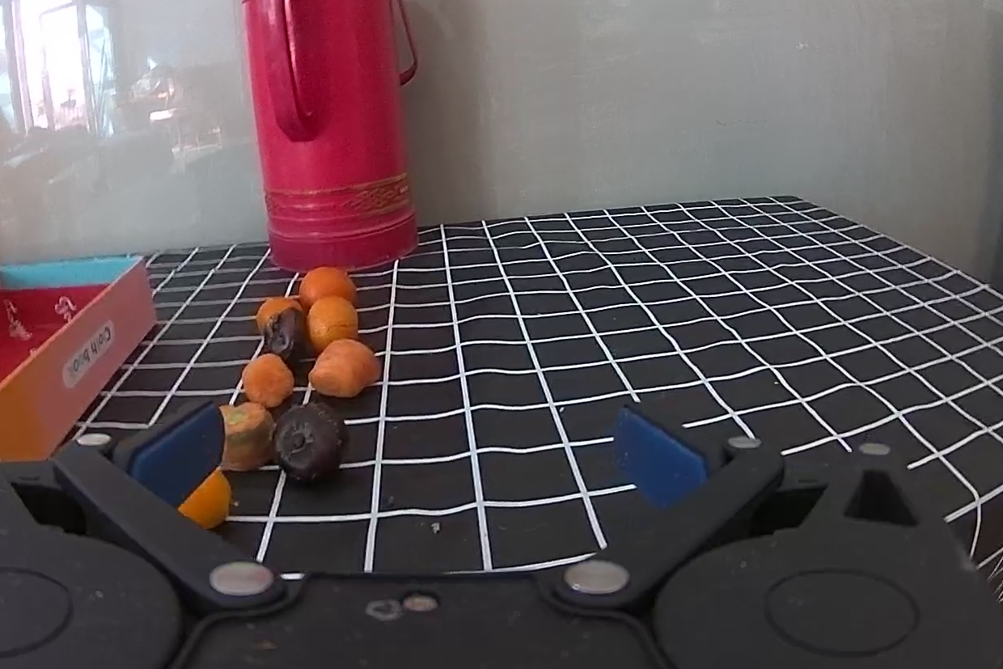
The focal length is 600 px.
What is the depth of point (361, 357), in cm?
33.8
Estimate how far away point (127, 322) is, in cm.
40.6
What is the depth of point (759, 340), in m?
0.347
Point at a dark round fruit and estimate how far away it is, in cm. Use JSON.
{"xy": [307, 431], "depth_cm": 26.8}
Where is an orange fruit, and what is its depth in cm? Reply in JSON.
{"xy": [330, 322], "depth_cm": 37.6}
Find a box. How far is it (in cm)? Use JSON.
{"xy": [29, 319], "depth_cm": 45.6}
